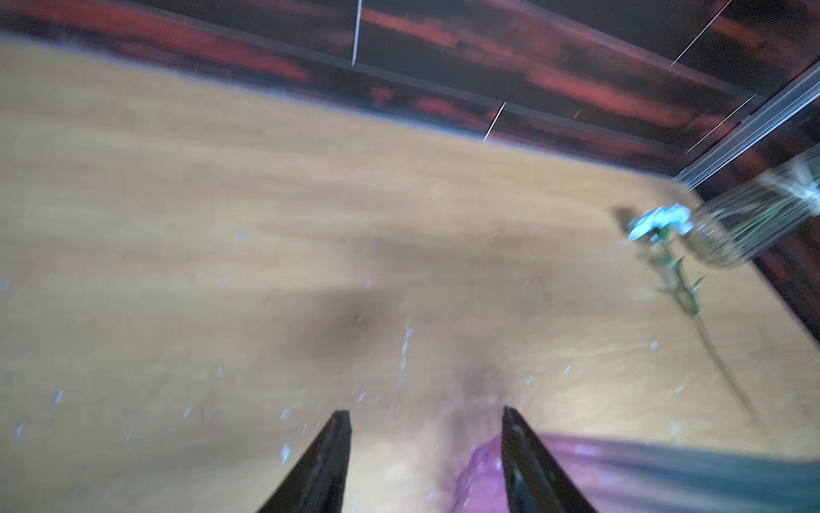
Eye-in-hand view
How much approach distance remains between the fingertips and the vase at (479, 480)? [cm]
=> 5.3 centimeters
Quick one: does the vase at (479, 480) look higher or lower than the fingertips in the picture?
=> Lower
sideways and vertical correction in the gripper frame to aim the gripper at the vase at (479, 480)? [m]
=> Right 0.042 meters / down 0.134 meters
